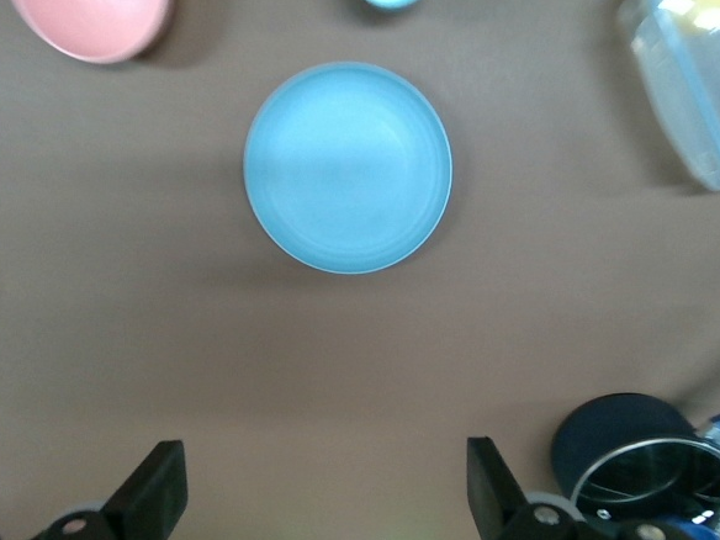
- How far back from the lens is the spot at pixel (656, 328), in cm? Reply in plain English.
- About 50.2 centimeters from the camera.
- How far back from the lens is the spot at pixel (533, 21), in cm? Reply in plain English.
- About 42.4 centimeters from the camera.
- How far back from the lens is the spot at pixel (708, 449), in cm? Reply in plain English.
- About 45.0 centimeters from the camera.
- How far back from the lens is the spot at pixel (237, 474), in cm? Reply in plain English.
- About 60.5 centimeters from the camera.
